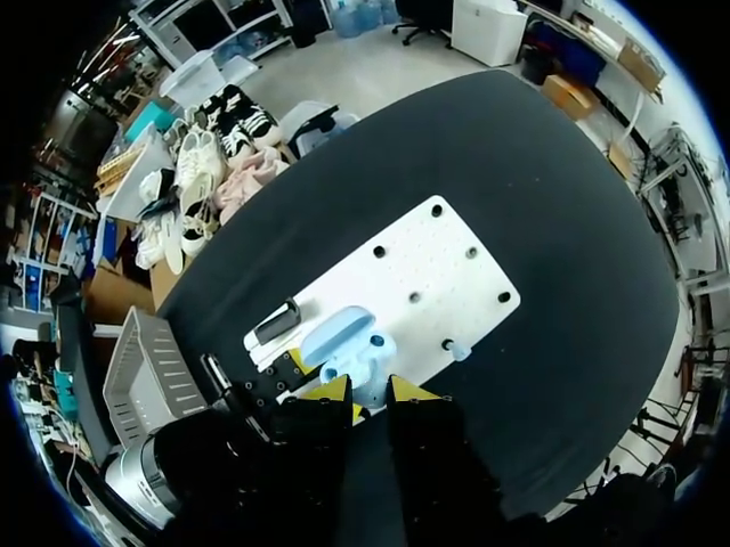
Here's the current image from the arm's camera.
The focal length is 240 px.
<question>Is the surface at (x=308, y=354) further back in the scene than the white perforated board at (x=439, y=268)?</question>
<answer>Nope.</answer>
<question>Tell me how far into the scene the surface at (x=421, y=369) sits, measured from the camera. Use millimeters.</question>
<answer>236 mm.</answer>
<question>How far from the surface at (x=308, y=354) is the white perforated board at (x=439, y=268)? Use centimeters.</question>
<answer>17.4 cm.</answer>
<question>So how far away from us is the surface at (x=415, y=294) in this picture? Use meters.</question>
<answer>0.245 m.</answer>
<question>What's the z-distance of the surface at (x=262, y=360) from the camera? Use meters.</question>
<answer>0.262 m.</answer>
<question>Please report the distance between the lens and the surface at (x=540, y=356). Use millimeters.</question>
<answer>226 mm.</answer>
